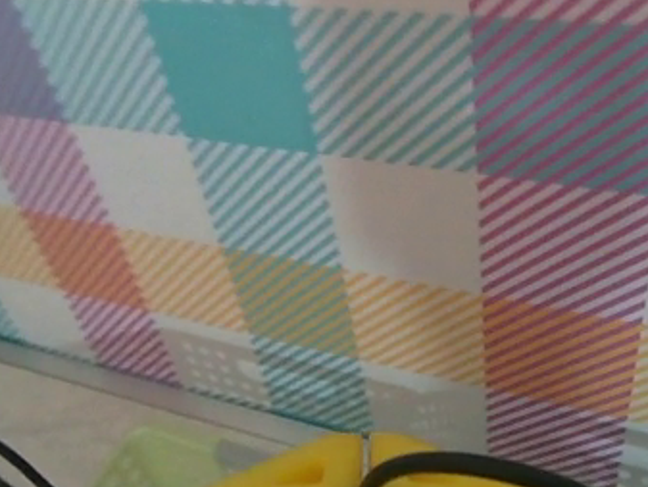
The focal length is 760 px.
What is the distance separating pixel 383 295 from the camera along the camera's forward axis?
468 millimetres

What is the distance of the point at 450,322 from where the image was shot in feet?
1.509

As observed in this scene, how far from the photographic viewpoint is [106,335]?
2.121 ft

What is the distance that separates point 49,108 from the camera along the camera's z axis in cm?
47.4

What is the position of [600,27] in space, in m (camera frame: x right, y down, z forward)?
(0.113, -0.088, 0.298)

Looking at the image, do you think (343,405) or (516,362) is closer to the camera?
(516,362)

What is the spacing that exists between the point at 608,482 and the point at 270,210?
288 millimetres

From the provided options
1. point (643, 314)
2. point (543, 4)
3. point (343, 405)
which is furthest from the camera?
point (343, 405)

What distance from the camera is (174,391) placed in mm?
643

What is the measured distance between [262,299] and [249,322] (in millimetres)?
35

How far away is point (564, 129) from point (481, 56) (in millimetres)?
51

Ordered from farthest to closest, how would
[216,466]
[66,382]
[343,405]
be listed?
[66,382], [343,405], [216,466]

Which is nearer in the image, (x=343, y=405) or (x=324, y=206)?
(x=324, y=206)

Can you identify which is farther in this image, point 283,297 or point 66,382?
point 66,382

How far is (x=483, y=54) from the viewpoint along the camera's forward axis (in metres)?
0.327

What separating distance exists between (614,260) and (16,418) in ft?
1.621

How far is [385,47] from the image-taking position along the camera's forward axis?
1.133 ft

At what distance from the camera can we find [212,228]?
0.490 metres

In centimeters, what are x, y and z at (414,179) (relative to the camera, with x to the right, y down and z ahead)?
(4.8, -3.3, 39.3)

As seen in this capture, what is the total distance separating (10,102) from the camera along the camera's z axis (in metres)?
0.485

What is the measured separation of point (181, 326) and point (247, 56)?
0.267 m

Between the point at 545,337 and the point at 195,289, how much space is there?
246 millimetres

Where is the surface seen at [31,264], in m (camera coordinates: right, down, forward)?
(-0.234, 0.016, 0.616)
